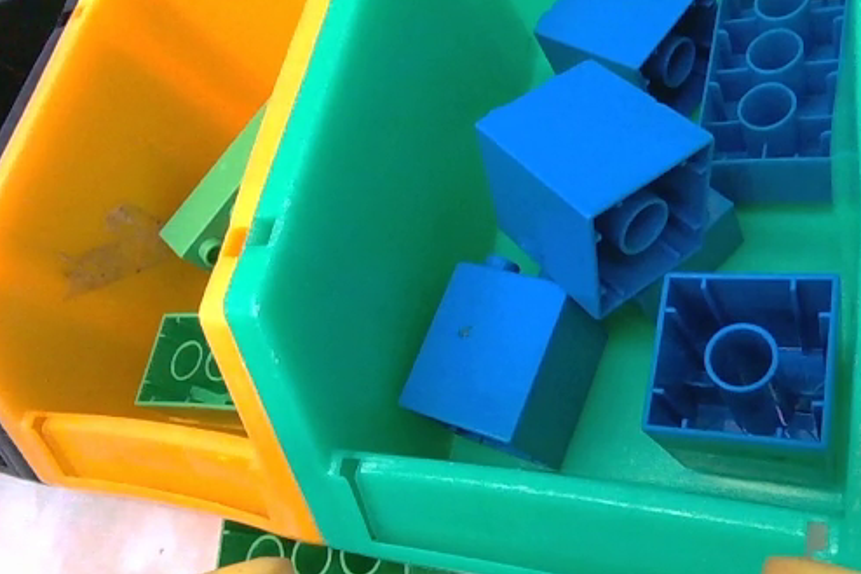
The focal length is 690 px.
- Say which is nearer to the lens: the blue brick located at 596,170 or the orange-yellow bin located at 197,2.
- the blue brick
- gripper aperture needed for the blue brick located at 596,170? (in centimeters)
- 4.9 cm
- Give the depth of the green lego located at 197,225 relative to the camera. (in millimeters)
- 224 mm
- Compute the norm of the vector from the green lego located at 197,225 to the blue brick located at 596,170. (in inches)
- 6.0 in
